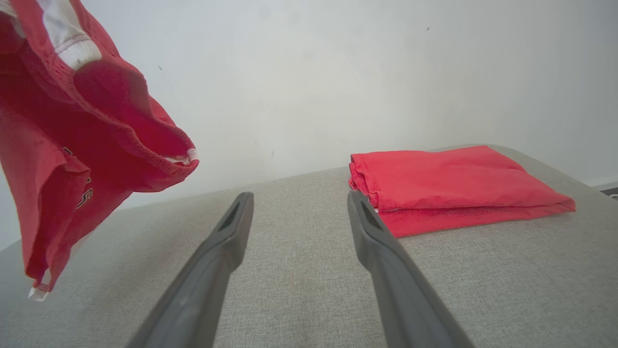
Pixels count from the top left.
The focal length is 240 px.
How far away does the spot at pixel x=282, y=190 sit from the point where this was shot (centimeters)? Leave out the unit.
38.5
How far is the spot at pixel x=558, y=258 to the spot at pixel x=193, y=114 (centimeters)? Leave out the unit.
61.2
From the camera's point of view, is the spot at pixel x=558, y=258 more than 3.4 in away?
yes
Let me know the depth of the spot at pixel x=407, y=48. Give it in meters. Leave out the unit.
0.466
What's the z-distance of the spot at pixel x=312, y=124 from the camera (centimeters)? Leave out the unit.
53.8
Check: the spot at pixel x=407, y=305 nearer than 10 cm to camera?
yes
